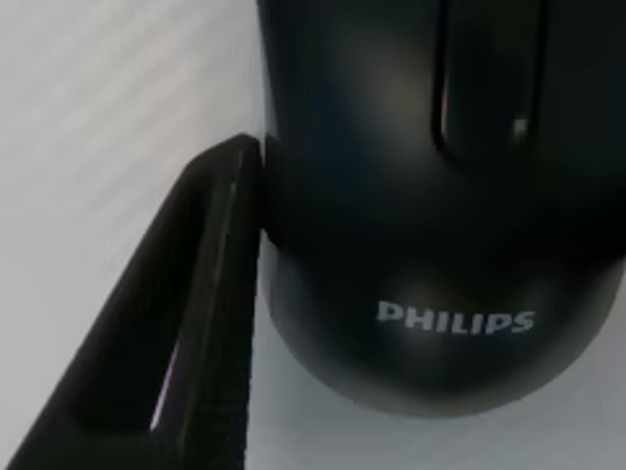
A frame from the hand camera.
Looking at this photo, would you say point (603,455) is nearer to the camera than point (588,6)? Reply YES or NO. NO.
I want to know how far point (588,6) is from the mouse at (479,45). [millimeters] ~13 mm.
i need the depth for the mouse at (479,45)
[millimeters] ~93 mm.
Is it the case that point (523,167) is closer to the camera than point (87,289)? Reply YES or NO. YES.
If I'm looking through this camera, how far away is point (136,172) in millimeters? ~139 mm.
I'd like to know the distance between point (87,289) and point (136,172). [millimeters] ~24 mm.
